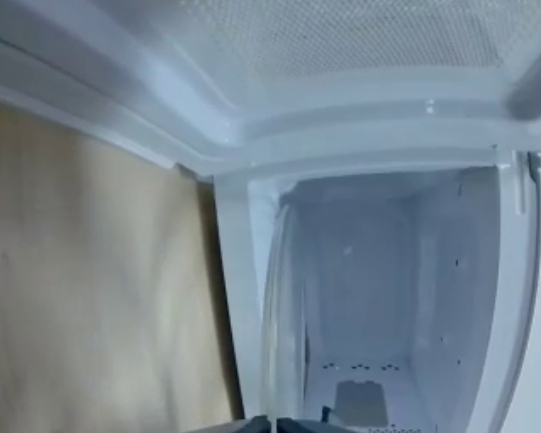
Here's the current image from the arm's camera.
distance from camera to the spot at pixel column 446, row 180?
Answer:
0.241 metres
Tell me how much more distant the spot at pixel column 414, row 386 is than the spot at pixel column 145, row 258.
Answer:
0.147 metres
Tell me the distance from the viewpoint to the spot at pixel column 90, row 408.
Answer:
0.084 metres
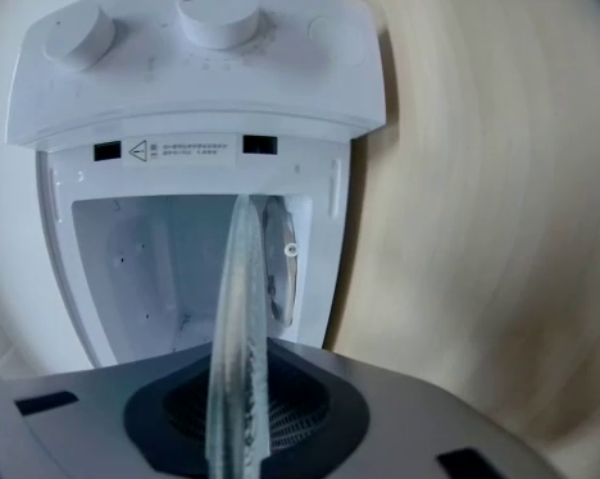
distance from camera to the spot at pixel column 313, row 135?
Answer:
0.123 metres
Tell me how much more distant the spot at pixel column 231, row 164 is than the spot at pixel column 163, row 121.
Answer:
0.032 metres
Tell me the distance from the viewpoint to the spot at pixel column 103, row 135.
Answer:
0.074 metres
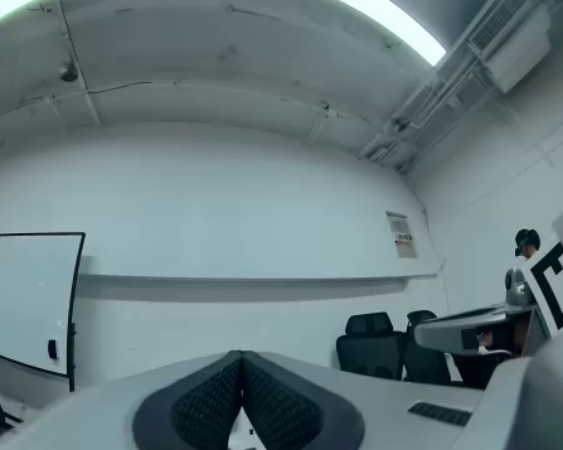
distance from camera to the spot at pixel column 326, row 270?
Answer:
1.501 metres
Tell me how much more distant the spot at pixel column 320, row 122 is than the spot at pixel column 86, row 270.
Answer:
1.124 metres
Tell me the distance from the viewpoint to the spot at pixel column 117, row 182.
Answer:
1.159 metres
